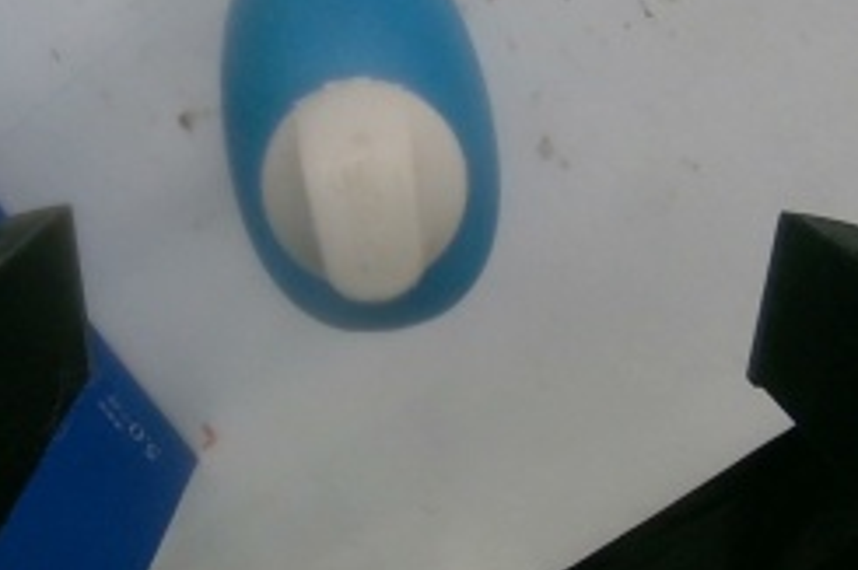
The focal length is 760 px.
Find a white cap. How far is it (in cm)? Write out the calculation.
Pixel: (365, 162)
Edges: (283, 120), (442, 247)
Size in the image = √((442 − 283)² + (247 − 120)²) = 203 px
Real size ≈ 3.2 cm
Depth = focal length × real size / size in the image = 760 × 3.2 / 203 = 12.0 cm
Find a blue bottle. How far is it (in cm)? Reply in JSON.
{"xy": [355, 92], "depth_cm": 11.8}
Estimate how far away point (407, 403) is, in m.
0.32
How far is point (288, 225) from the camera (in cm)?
11.8
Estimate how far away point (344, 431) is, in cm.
32.6
